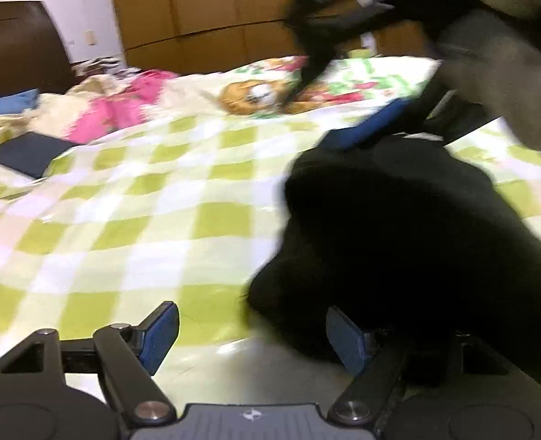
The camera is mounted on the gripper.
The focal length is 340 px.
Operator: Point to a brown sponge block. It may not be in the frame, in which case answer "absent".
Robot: absent
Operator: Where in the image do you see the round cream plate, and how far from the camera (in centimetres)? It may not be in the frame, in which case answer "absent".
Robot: absent
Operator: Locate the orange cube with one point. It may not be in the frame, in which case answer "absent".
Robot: absent
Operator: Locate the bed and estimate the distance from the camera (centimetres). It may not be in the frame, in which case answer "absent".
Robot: <121, 232>, 32.9 cm
